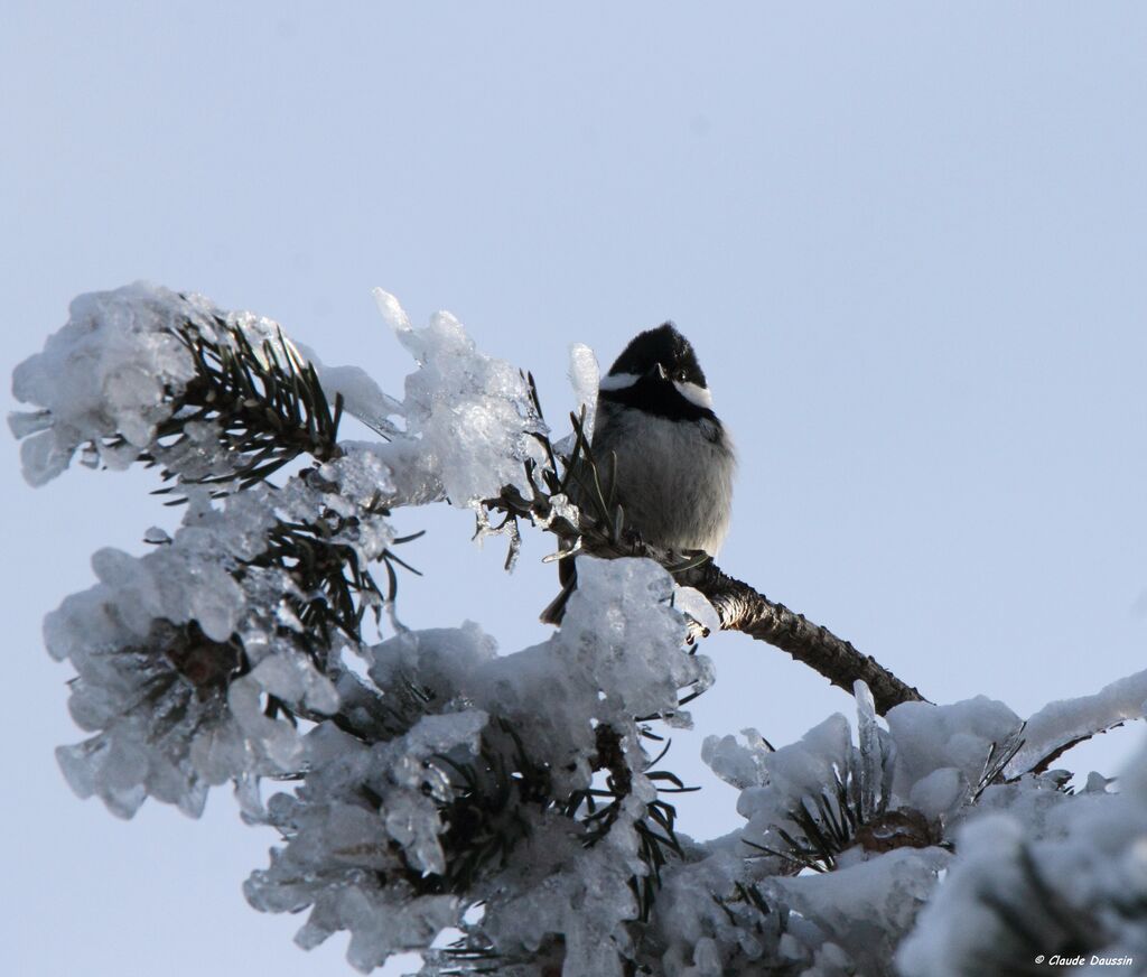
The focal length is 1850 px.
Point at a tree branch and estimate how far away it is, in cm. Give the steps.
Pixel: (794, 635)
Edges: (670, 569), (924, 699)
Size in pixels = √((924 - 670)² + (699 - 569)²) = 285 px
Physical size ≈ 9.0 cm
Depth = focal length · physical size / size in pixels = 1850 · 9.0 / 285 = 58.4 cm
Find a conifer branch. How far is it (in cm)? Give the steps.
Pixel: (683, 570)
Edges: (529, 474), (924, 700)
Size in pixels = √((924 - 529)² + (700 - 474)²) = 455 px
Physical size ≈ 14.0 cm
Depth = focal length · physical size / size in pixels = 1850 · 14.0 / 455 = 56.9 cm
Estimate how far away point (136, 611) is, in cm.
39.7
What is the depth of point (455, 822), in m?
0.418
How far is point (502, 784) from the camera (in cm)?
42.4
